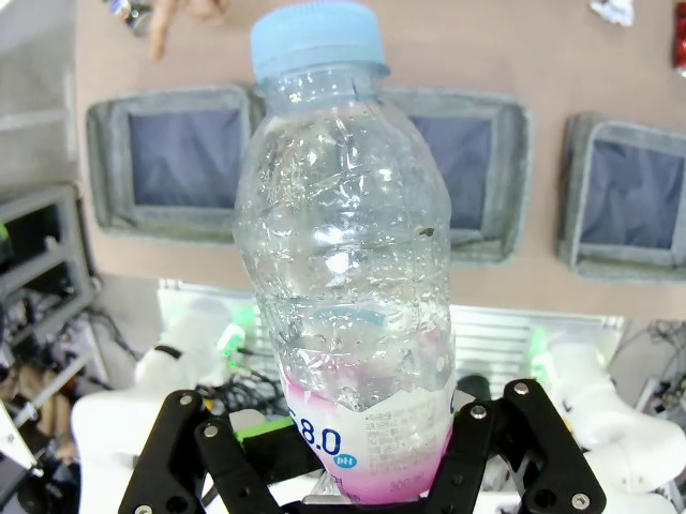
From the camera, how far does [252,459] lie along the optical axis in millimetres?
99

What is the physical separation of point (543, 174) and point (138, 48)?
0.660 metres

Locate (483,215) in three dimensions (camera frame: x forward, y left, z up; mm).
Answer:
(534, -205, 77)

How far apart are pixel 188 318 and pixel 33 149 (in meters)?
1.742

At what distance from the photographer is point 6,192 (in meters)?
1.711

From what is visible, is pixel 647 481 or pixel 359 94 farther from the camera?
pixel 647 481

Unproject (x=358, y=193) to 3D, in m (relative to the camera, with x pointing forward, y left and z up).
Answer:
(0.081, -0.004, 0.016)

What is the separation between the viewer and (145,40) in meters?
0.501

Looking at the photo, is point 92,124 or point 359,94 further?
point 92,124

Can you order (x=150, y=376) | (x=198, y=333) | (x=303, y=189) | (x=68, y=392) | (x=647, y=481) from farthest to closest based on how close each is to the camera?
(x=68, y=392) > (x=198, y=333) > (x=150, y=376) > (x=647, y=481) > (x=303, y=189)

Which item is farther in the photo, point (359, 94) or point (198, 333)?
point (198, 333)

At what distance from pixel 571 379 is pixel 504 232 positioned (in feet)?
1.185

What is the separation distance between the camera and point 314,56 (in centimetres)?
8.2

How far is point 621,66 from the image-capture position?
414 mm

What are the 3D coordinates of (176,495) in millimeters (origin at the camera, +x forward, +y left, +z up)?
(78, 40, -55)

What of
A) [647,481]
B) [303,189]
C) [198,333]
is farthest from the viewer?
[198,333]

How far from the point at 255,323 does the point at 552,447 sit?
79.1 centimetres

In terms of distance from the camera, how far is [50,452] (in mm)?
1798

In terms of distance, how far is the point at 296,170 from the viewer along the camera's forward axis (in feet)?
0.275

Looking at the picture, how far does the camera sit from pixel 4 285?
3.744ft

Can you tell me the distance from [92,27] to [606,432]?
1.130 m

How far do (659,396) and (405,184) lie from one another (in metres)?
2.352

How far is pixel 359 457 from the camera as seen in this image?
89 millimetres
